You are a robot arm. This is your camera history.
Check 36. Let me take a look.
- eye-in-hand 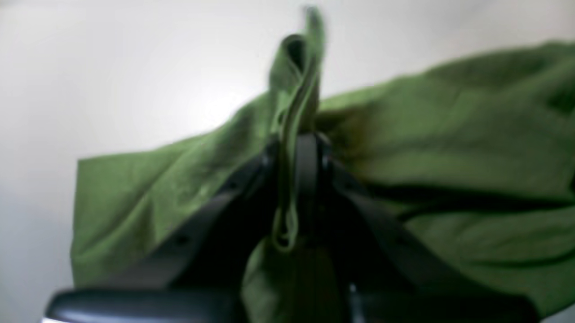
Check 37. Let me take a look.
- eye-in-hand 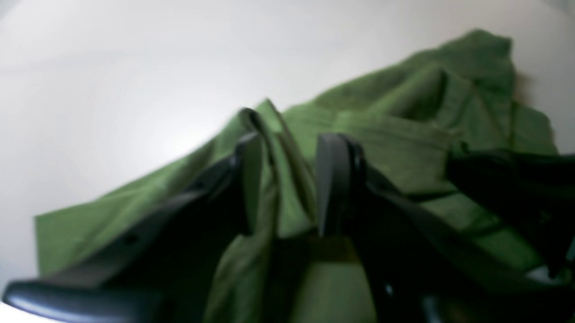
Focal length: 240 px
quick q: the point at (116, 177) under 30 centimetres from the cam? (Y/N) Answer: Y.
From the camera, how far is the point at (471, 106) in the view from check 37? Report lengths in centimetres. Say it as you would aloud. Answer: Nineteen centimetres.
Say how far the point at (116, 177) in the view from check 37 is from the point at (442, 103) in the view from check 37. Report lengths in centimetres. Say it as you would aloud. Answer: Thirty-one centimetres.
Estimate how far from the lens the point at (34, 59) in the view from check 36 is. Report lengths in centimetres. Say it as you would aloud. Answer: Twenty-nine centimetres.
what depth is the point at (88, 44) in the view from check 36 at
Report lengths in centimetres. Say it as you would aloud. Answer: Twenty-seven centimetres.
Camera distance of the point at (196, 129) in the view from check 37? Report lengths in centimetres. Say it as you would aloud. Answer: Twenty-five centimetres.
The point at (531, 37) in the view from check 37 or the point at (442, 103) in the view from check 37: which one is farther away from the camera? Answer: The point at (531, 37) in the view from check 37.
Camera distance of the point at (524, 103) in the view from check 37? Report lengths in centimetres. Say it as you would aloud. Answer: Twenty-two centimetres.
